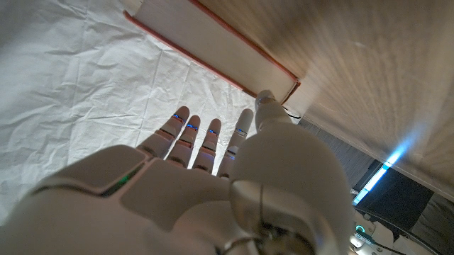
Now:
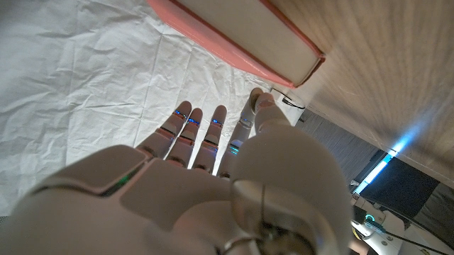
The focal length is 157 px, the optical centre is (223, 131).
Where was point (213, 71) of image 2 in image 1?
[210, 83]
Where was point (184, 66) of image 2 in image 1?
[182, 79]
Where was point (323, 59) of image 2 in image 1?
[299, 84]
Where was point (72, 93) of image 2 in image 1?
[75, 106]
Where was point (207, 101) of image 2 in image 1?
[205, 112]
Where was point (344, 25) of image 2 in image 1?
[305, 62]
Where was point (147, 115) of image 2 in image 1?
[147, 125]
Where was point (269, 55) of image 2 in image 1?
[250, 81]
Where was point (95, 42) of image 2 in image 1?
[99, 58]
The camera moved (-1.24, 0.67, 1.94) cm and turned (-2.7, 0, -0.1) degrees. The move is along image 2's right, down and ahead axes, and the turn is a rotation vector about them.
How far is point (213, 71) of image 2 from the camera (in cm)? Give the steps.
Match in image 1: (210, 83)
Lens distortion: small
Corrected for the turn = (210, 83) rotated by (2.7, 0, 0.1) degrees = (210, 75)
Parallax in y = 75 - 71 = 4 px, too small to triangulate
Depth ≈ 67.2 cm
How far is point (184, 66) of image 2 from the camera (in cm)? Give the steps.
Match in image 1: (182, 79)
Lens distortion: small, but non-square pixels can throw off triangulation
Depth ≈ 60.6 cm
